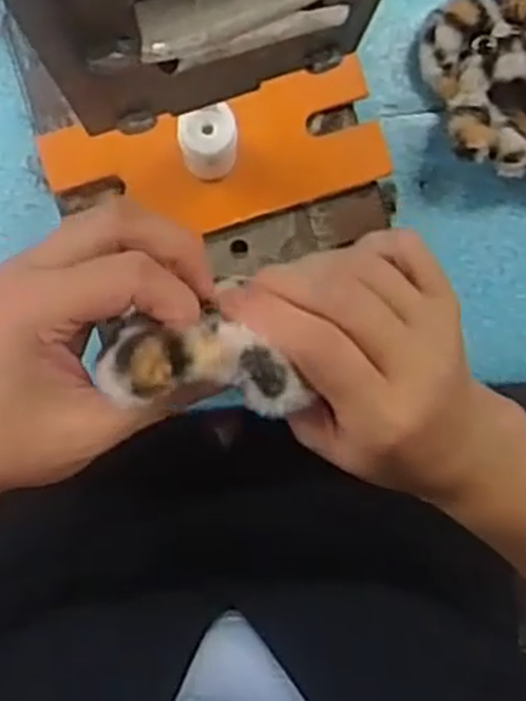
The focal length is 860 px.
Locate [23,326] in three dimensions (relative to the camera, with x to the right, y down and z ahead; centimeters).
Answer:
(-8.4, -0.9, 30.3)

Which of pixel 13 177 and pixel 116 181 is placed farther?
pixel 13 177

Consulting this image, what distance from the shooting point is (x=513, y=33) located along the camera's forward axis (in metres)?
0.45

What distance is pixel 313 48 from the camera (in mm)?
229

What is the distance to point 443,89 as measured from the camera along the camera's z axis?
45.7 centimetres

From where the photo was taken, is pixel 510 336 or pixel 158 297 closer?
pixel 158 297

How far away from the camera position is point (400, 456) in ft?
1.09

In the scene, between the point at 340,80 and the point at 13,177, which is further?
the point at 13,177

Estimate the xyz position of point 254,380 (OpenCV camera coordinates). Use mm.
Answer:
(-3, 11, 309)

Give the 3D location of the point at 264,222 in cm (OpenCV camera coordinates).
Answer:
(0.1, -6.4, 42.7)

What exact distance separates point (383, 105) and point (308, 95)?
0.07 m

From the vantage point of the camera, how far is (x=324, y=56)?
9.15 inches

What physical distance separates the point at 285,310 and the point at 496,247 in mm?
208

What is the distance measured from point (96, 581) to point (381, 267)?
0.32 meters

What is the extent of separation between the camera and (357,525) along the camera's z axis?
0.52 metres

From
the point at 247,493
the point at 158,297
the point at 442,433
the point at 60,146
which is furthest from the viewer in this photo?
the point at 247,493

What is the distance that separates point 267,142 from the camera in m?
0.42

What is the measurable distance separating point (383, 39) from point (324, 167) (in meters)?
0.10

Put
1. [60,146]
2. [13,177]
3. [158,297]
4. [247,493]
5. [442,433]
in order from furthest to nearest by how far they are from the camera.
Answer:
[247,493], [13,177], [60,146], [442,433], [158,297]

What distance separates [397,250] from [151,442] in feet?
0.88

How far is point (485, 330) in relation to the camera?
0.47 meters

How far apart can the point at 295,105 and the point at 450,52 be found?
0.10m

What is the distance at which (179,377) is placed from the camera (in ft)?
1.02
